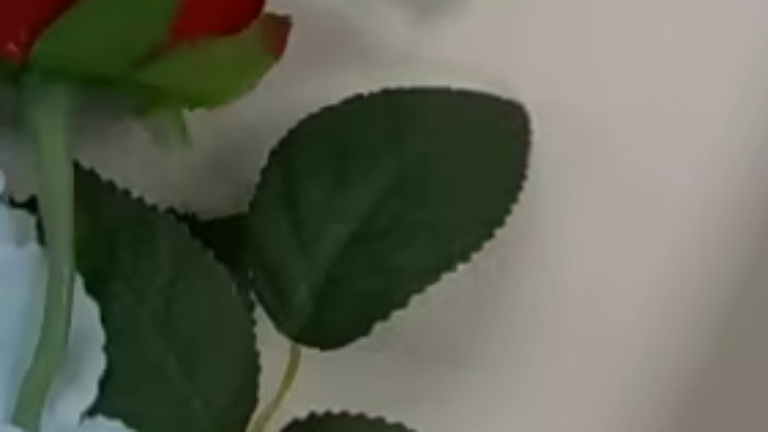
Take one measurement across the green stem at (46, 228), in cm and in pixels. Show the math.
True size ≈ 5.2 cm
Opposite edges: (42, 420), (50, 83)
Size in pixels = √((50 − 42)² + (420 − 83)²) = 337 px
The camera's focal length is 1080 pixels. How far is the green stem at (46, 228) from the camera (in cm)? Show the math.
Distance from the camera = focal length × true size / size in pixels = 1080 × 5.2 / 337 = 16.7 cm
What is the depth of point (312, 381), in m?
0.22
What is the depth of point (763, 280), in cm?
23.3
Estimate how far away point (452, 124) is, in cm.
20.2
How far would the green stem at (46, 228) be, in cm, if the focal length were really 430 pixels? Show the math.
Distance from the camera = focal length × true size / size in pixels = 430 × 5.2 / 337 = 6.6 cm
